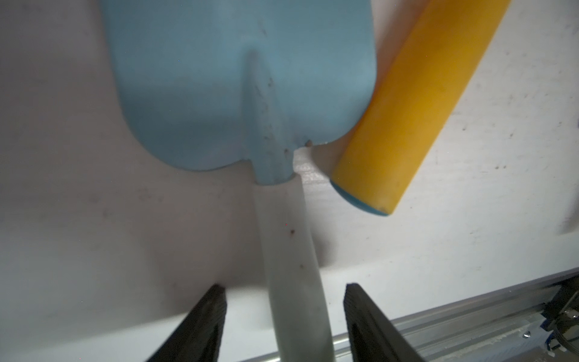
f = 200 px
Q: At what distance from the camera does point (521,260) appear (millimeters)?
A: approx. 170 mm
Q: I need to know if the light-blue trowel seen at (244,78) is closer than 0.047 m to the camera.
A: no
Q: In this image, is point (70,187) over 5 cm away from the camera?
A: yes
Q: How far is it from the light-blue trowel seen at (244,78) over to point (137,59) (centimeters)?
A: approx. 2.9 cm
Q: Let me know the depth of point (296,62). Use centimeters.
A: approx. 6.5 cm
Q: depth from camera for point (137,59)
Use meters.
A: approx. 0.055 m
